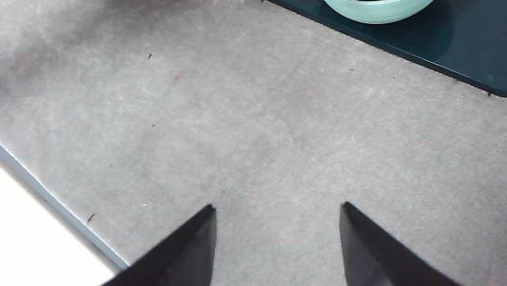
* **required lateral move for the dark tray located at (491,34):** right
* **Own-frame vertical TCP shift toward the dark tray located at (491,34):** up
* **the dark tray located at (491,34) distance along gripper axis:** 216mm
